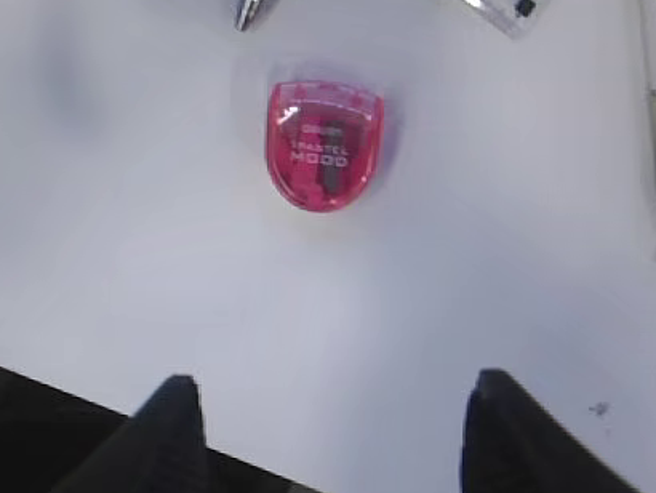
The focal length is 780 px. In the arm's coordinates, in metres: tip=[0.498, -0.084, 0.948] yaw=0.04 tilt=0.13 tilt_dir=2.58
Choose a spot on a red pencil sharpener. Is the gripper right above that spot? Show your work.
Red pencil sharpener: at (324, 136)
Where the gripper would land: (367, 163)
Gap right in the image ≈ -0.014 m
Gap up in the image ≈ 0.009 m
Image right, in the arm's axes = (cos(yaw), sin(yaw)) = (cos(0.04), sin(0.04)) = (0.999, 0.040)
Image up, in the arm's axes = (-sin(yaw), cos(yaw)) = (-0.040, 0.999)
Move = gap right * image right + gap up * image up = -0.014 * (0.999, 0.040) + 0.009 * (-0.040, 0.999) = (-0.014, 0.008) m
Target = tip + move = (0.498, -0.084) + (-0.014, 0.008) = (0.484, -0.076) m
Distance to move = sqrt((-0.014)^2 + 0.008^2) = 0.016 m
Lined up (within 0.02 m)? 0.016 < 0.02, so yes
